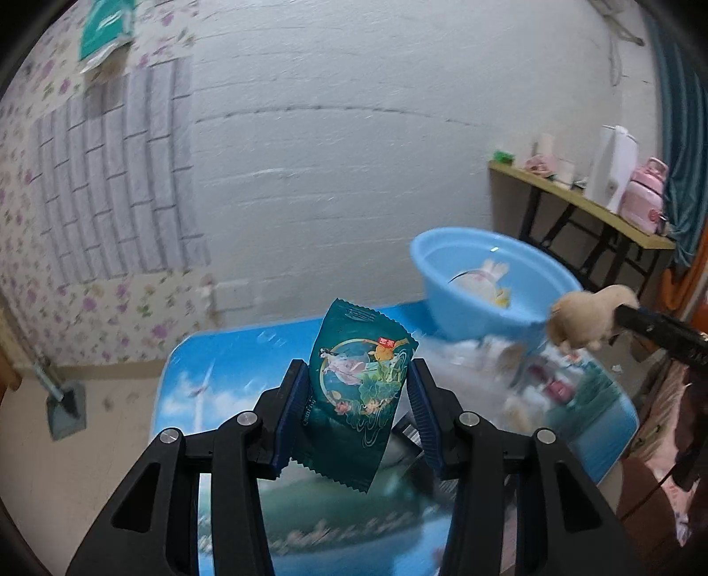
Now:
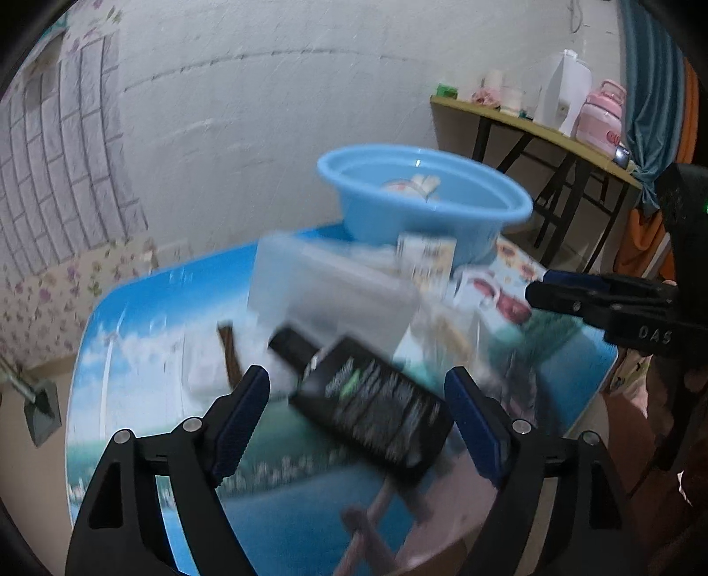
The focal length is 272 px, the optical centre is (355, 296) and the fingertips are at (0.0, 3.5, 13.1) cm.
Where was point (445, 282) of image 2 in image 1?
[514, 374]
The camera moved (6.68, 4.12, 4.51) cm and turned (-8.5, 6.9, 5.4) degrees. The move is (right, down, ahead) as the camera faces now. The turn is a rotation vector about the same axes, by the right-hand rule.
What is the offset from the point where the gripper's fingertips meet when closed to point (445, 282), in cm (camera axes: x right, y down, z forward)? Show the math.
Match in image 1: (514, 374)
Lens distortion: too large to triangulate
Depth by eye ~ 22.8 cm
Right of the camera ~ 7.8 cm
Down from the camera ~ -1.2 cm
Offset = (right, down, depth) - fingertips = (7.8, -1.2, 22.8) - (0.0, 3.5, 13.1) = (7.8, -4.7, 9.7) cm
Would closing now pinch that exact spot? no
